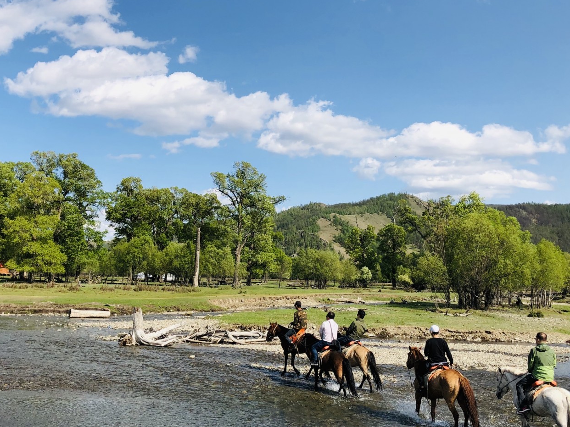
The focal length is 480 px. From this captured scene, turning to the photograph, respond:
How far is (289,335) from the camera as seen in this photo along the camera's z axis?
23421 millimetres

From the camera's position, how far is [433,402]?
15324 mm

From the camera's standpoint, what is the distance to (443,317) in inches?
1935

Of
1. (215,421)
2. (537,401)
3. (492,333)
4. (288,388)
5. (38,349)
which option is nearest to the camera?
(537,401)

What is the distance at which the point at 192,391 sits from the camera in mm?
19349

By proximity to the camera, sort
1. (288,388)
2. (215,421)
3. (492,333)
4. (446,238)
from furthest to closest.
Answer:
(446,238), (492,333), (288,388), (215,421)

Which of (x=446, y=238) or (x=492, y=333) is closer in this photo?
(x=492, y=333)

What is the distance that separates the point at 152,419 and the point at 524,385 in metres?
11.4

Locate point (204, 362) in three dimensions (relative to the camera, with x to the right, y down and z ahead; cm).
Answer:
(-437, 812, 2638)

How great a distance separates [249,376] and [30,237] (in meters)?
62.0

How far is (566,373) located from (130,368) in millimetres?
22354

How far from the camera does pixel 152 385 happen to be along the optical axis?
2026cm

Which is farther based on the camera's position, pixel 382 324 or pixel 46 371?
pixel 382 324

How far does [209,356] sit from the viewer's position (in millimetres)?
28284

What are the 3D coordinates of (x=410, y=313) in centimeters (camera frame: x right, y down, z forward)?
(1462, 1153, 5510)

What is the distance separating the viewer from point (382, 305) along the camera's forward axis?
2723 inches

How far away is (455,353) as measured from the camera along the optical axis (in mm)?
30026

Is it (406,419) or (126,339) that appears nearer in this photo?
(406,419)

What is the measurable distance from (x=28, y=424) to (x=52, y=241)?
6653cm

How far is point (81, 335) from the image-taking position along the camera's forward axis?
35368 mm

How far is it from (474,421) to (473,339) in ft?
83.8

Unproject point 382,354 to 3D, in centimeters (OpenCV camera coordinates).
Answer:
(595, 859, 2905)

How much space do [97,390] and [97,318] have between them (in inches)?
1183
